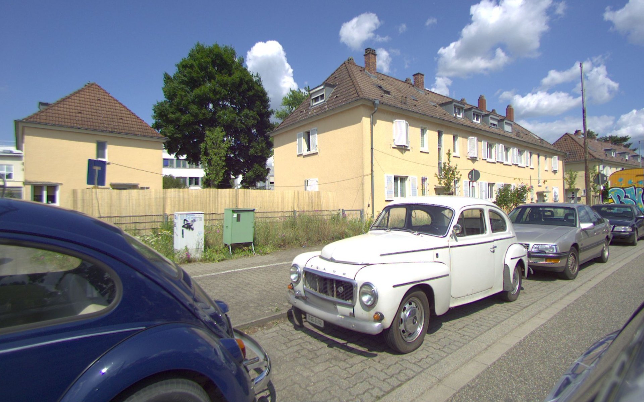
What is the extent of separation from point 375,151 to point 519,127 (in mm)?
23487

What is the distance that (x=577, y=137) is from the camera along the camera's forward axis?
1707 inches

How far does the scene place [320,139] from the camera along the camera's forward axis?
1926 cm

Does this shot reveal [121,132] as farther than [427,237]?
Yes

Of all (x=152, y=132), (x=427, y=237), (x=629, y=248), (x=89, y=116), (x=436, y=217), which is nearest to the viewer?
(x=427, y=237)

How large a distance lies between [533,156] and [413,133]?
17.3 m

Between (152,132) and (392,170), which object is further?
(152,132)

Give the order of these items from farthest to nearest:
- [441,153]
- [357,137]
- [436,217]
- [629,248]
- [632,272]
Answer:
1. [441,153]
2. [357,137]
3. [629,248]
4. [632,272]
5. [436,217]

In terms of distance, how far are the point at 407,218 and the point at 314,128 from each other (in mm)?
14861

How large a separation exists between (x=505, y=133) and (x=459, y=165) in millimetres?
7810

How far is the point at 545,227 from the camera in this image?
22.1ft

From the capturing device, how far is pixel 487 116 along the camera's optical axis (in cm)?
2681

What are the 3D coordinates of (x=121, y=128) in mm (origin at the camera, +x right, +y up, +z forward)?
(-13683, 4652, 23233)

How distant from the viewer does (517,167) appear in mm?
27020

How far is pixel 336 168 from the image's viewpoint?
1810 centimetres

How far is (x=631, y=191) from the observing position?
680 inches

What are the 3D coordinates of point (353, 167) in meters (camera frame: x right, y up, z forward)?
(1.83, 1.47, 17.05)

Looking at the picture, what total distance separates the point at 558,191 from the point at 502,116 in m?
8.76

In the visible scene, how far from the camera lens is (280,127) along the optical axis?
863 inches

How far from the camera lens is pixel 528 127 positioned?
35.4m

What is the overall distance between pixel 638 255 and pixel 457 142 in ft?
45.5

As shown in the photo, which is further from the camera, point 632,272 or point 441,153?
point 441,153

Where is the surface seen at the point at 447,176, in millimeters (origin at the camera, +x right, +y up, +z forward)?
(6964, 1091, 17797)
